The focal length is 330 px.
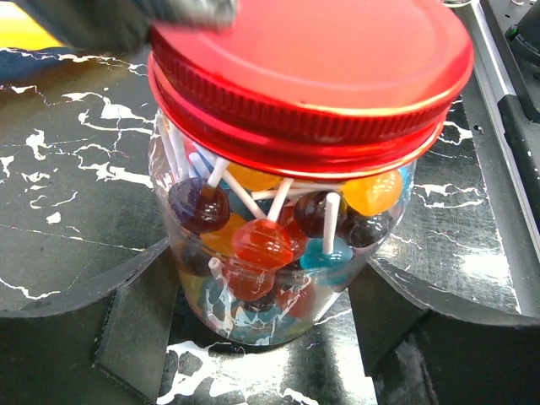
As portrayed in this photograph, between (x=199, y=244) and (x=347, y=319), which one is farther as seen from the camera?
(x=347, y=319)

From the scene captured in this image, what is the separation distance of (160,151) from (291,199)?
38 mm

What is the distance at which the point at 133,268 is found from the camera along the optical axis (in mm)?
103

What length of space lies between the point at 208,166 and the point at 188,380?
0.112m

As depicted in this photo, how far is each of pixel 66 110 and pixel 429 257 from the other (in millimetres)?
241

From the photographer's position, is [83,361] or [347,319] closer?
[83,361]

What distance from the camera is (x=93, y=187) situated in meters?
0.182

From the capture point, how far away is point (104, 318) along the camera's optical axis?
7.9 cm

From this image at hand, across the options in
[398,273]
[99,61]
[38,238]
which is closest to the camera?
[398,273]

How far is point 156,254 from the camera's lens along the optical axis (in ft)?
0.380

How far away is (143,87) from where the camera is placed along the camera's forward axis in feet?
0.741

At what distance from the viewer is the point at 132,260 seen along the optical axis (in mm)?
110

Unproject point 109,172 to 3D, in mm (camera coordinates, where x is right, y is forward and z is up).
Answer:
(-93, 188, 19)

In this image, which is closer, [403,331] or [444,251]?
[403,331]

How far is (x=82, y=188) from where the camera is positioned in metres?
0.180

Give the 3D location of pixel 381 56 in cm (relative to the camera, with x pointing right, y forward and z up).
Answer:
(1.8, 5.4, 2.5)

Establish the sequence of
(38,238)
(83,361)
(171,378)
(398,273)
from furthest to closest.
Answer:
(38,238) → (171,378) → (398,273) → (83,361)

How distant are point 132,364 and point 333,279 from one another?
0.063 metres

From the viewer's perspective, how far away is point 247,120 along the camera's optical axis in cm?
4.9

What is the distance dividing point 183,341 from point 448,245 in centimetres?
15.9

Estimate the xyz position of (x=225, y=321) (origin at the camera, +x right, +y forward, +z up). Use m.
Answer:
(-0.017, 0.122, -0.043)

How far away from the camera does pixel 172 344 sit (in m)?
0.147

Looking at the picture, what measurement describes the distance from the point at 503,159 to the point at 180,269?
274 millimetres
